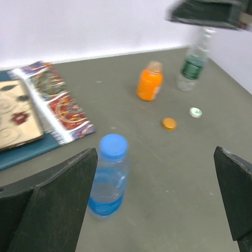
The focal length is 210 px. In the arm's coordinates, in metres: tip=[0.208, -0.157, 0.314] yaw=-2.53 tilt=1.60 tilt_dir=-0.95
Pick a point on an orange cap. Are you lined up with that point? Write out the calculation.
Orange cap: at (169, 123)
Spot straight below the gripper: (113, 245)
Offset right in the picture ≈ 0.113 m
Offset up in the picture ≈ 0.316 m
Picture right, in the arm's axes = (cos(yaw), sin(yaw)) = (cos(-2.53), sin(-2.53)) = (-0.819, -0.574)
Picture up, in the arm's axes = (-sin(yaw), cos(yaw)) = (0.574, -0.819)
Move = offset right * picture right + offset up * picture up = 0.113 * (-0.819, -0.574) + 0.316 * (0.574, -0.819) = (0.089, -0.324) m
Target = tip + move = (0.208, -0.157) + (0.089, -0.324) = (0.297, -0.481) m
Length of the move = sqrt(0.089^2 + (-0.324)^2) = 0.336 m
Lined up (within 0.02 m)? 0.336 >= 0.02, so no
